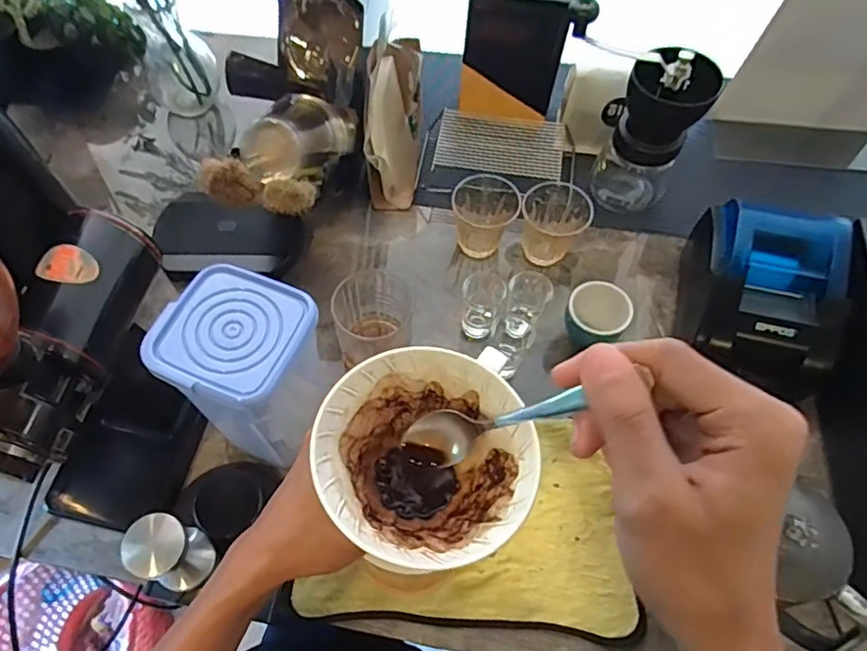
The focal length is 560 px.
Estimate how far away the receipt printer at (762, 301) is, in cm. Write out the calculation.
Endpoints: (780, 211), (781, 400)
Real size ≈ 19.0 cm
Size in pixels = sqrt((781 - 780)^2 + (400 - 211)^2) = 189 px
Distance = focal length * real size / size in pixels = 560 * 19.0 / 189 = 56.3 cm
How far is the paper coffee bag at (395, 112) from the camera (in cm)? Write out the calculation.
Endpoints: (388, 14), (383, 210)
Real size ≈ 23.8 cm
Size in pixels = sqrt((388 - 383)^2 + (210 - 14)^2) = 196 px
Distance = focal length * real size / size in pixels = 560 * 23.8 / 196 = 68.0 cm
